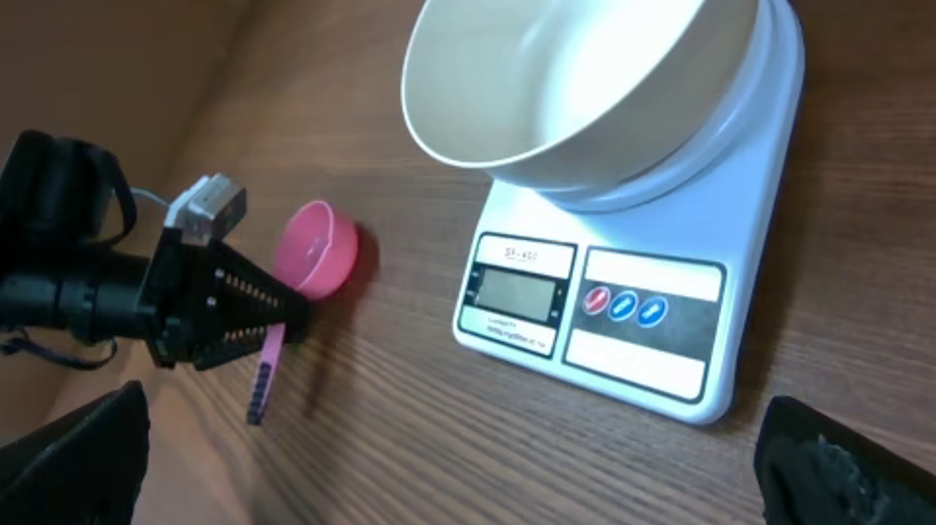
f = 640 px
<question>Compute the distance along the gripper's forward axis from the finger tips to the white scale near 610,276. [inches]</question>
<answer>Roughly 7 inches ahead of the tips.</answer>
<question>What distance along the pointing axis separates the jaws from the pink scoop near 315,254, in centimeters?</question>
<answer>Approximately 35 centimeters.</answer>
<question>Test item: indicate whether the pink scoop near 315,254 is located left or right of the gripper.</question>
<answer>I'm going with left.</answer>
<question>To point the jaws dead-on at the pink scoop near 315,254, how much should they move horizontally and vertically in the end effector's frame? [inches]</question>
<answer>Shift 4 inches left and 7 inches down.</answer>
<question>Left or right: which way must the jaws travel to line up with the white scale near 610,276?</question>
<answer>Right for the white scale near 610,276.</answer>
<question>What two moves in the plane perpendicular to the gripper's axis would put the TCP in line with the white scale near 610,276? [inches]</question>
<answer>Go 3 inches right and 3 inches down.</answer>
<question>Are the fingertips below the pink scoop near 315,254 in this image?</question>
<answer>Yes.</answer>
